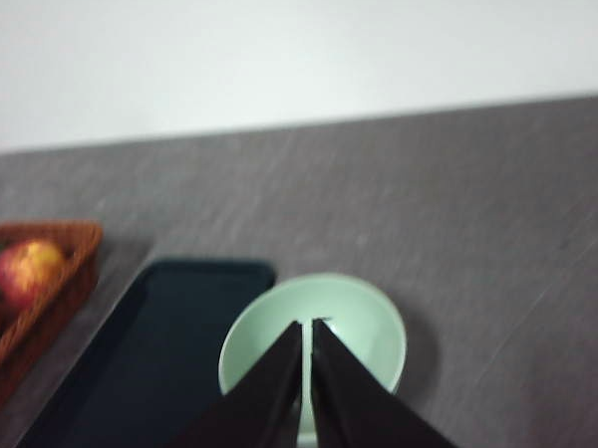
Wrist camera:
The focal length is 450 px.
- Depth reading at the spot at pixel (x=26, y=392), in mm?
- 428 mm.
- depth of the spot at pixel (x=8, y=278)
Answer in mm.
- 459 mm.
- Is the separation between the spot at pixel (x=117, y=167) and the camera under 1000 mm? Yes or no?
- Yes.
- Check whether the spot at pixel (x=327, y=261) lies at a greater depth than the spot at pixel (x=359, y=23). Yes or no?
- No.
